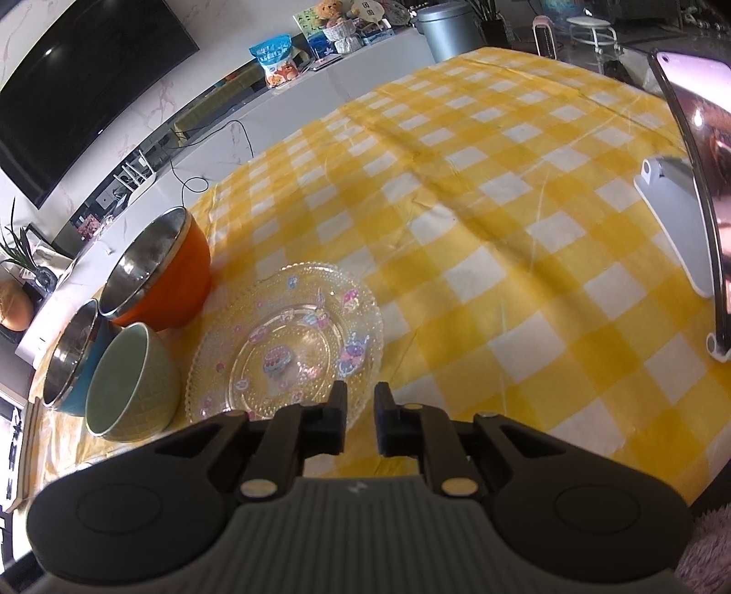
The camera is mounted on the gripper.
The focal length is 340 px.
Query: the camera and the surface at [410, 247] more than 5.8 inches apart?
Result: Yes
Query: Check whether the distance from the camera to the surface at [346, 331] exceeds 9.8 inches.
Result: No
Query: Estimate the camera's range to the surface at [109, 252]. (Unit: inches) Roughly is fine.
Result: 54 inches
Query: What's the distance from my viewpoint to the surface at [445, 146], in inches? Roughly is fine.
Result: 11 inches
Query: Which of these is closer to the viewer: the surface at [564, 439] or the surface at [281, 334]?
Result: The surface at [564, 439]
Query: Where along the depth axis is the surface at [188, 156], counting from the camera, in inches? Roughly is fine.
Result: 49 inches
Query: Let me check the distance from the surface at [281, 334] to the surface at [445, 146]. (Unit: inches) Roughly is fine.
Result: 9 inches
